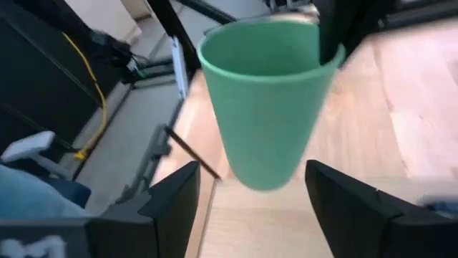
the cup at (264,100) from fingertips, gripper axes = Right: 7 millimetres, up: 28 millimetres and forward: 21 millimetres.
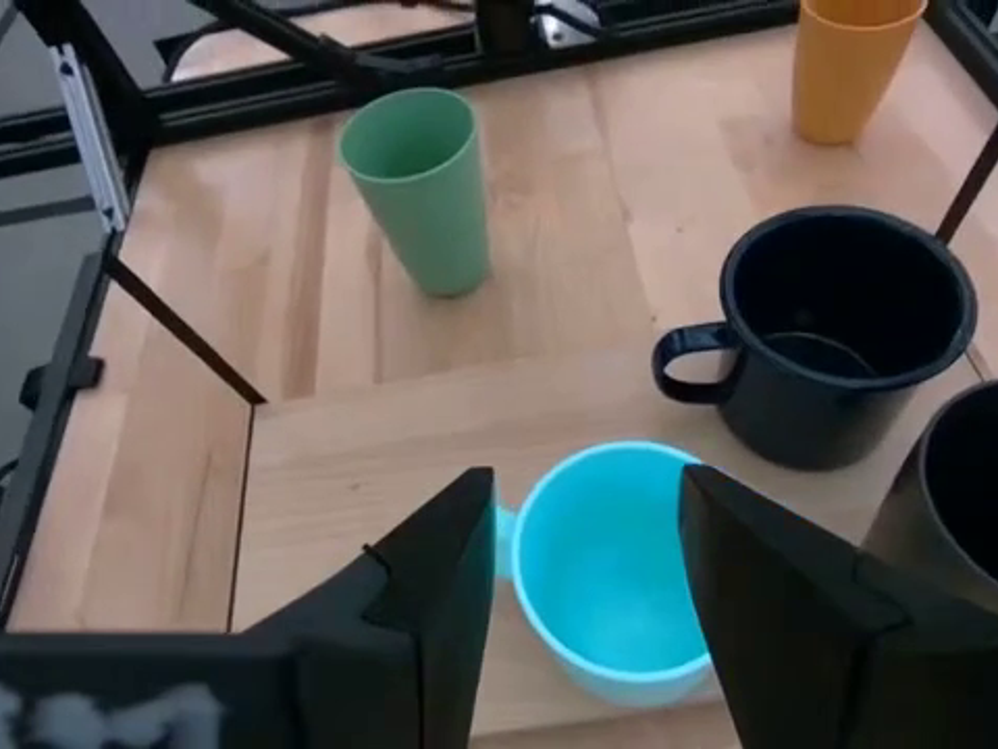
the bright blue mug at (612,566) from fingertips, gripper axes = Right: 31 millimetres, down: 131 millimetres and forward: 159 millimetres.
